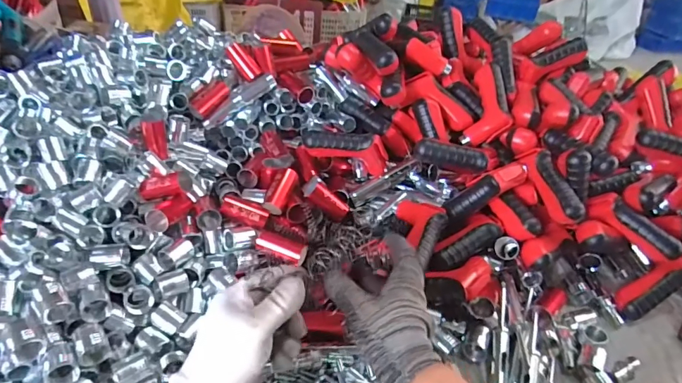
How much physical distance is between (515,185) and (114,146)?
1.788ft

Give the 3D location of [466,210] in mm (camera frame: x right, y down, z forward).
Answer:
(174, 27, 603)

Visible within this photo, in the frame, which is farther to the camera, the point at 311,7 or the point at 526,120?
the point at 311,7

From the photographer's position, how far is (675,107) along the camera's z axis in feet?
3.33

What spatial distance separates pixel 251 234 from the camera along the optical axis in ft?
1.92

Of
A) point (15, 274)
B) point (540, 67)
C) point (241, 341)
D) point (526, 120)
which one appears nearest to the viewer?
point (241, 341)

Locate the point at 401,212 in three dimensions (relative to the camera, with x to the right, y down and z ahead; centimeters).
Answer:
(8.8, 3.1, 62.8)

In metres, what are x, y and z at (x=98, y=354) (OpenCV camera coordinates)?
(-0.249, 0.168, 0.449)

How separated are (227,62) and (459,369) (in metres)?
0.56

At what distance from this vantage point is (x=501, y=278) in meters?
0.60

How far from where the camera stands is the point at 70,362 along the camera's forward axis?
1.412ft

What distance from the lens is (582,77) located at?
28.88 inches

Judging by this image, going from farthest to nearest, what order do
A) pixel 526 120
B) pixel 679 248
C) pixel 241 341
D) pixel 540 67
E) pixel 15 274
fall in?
pixel 540 67 → pixel 526 120 → pixel 679 248 → pixel 15 274 → pixel 241 341

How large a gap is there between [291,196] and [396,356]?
323mm

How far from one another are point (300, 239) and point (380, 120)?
0.26 meters

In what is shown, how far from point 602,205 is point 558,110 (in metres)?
0.15

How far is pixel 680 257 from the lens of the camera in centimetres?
59.5

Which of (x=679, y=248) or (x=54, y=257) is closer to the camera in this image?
(x=54, y=257)

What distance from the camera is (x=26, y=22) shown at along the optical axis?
3.230ft

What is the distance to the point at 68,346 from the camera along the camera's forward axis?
0.44 meters

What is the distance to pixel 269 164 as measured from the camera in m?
0.64

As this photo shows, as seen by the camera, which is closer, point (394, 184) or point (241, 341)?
point (241, 341)

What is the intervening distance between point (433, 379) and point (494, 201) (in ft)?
1.12
